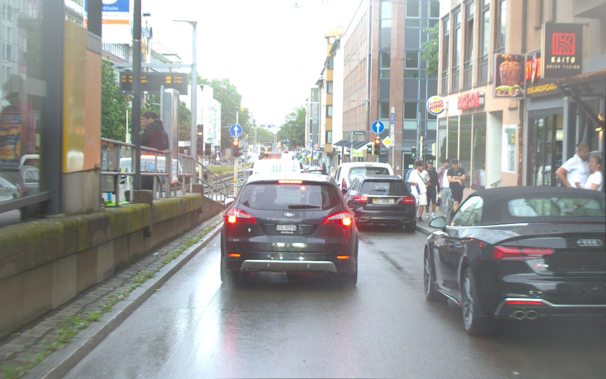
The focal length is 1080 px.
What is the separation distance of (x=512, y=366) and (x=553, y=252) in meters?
1.04

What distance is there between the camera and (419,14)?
248 feet

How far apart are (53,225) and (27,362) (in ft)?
8.19

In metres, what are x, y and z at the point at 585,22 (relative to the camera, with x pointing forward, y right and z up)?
(20.45, 5.37, 3.06)

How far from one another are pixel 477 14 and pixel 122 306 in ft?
81.5

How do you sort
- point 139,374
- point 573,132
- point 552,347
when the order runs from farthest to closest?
point 573,132, point 552,347, point 139,374

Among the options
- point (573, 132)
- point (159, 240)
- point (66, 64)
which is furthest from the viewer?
point (573, 132)

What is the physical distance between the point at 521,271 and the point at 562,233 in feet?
1.75

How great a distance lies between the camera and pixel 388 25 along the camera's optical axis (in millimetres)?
71603

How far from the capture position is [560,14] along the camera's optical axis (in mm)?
22499

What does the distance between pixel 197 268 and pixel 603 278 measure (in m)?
8.32

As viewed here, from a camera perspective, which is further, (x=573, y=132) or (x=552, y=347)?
(x=573, y=132)

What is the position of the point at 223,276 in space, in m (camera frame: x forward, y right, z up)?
(13.40, -0.96, -1.11)

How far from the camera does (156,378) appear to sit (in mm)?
7995

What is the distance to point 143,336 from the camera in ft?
31.9

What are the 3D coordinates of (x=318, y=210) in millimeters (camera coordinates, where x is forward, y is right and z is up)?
(13193, 211, -299)

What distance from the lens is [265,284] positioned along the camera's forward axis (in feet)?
43.5

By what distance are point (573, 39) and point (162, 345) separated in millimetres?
12248

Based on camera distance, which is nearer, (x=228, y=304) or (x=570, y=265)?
(x=570, y=265)

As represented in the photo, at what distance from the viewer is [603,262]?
9284 millimetres

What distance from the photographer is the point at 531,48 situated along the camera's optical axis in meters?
25.2

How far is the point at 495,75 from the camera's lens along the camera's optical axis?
29.3 m

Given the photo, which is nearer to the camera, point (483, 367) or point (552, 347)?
point (483, 367)
